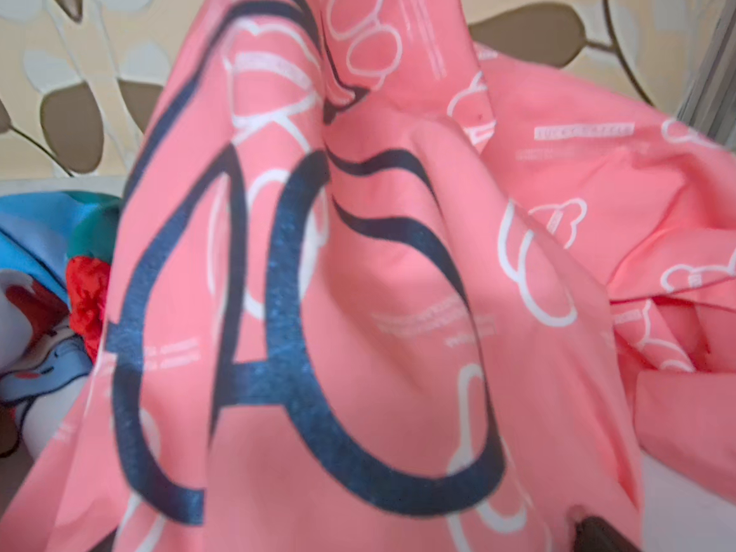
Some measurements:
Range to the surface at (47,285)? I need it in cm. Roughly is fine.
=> 22
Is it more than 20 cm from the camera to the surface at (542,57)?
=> Yep.
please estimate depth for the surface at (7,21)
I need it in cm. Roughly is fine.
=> 41
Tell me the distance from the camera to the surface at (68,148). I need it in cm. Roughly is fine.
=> 48
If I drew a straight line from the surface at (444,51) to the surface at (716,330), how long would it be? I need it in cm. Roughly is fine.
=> 16
